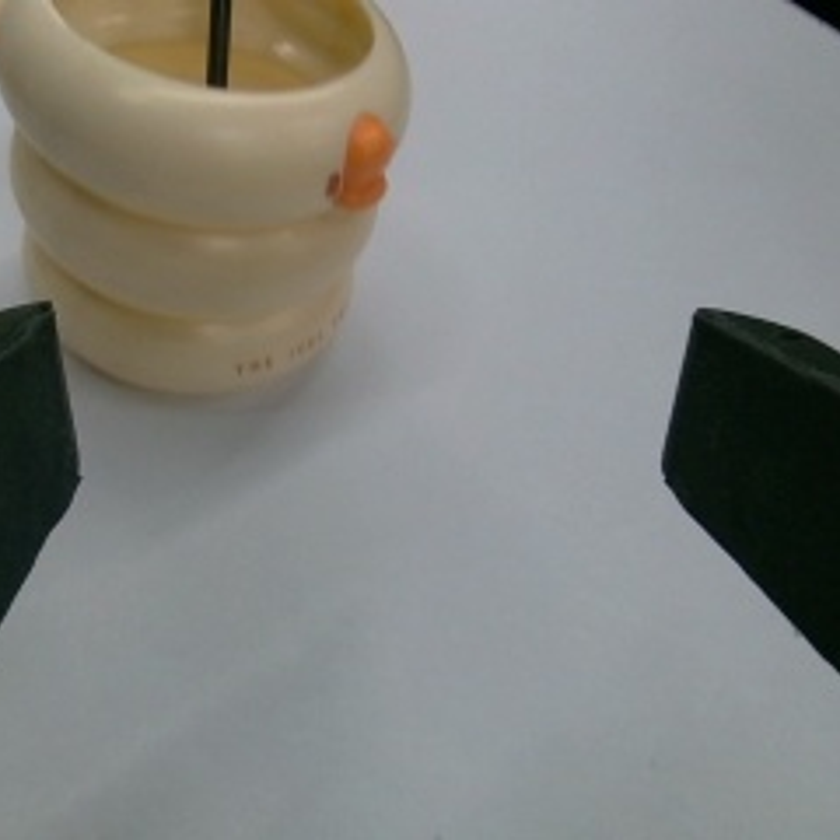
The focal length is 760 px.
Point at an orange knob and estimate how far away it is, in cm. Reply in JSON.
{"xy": [362, 162], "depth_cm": 17.4}
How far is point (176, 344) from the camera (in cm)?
20.6
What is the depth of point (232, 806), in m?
0.17
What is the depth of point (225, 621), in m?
0.20
